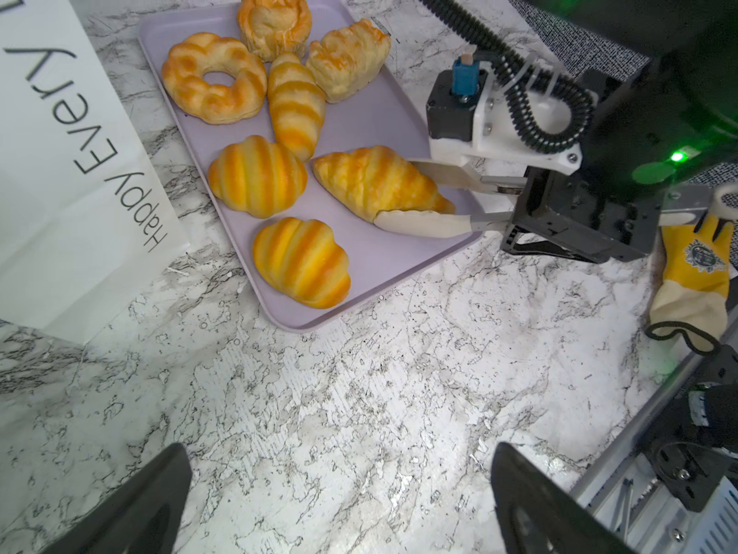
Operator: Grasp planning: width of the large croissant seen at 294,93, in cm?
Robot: 5.9 centimetres
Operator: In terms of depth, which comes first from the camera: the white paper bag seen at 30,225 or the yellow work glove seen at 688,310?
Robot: The white paper bag
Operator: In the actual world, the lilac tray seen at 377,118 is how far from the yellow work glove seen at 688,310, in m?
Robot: 0.415 metres
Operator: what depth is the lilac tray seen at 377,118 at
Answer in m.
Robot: 0.380 metres
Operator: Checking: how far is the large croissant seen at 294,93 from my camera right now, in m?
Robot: 0.318 metres
